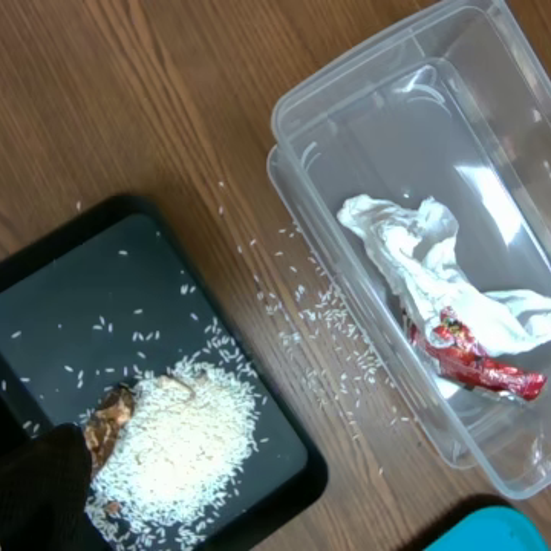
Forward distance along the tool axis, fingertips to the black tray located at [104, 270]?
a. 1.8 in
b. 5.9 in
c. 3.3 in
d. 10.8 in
d. 10.8 in
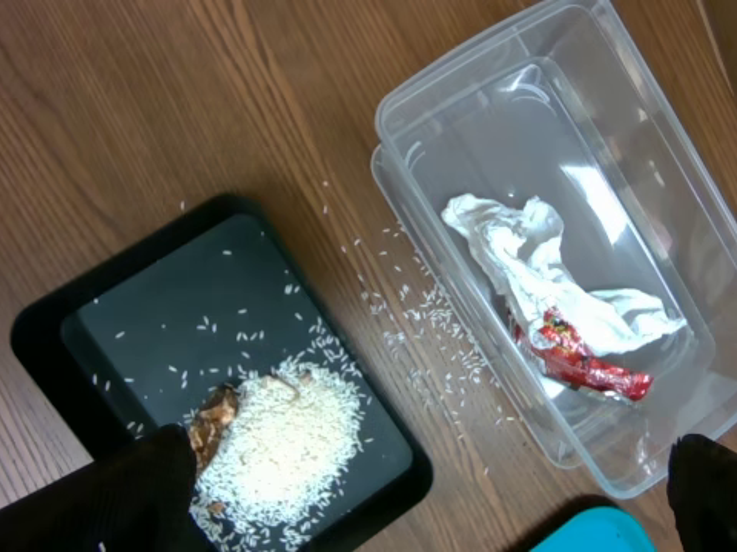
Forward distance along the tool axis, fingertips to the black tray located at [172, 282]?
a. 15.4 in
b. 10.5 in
b. 10.5 in
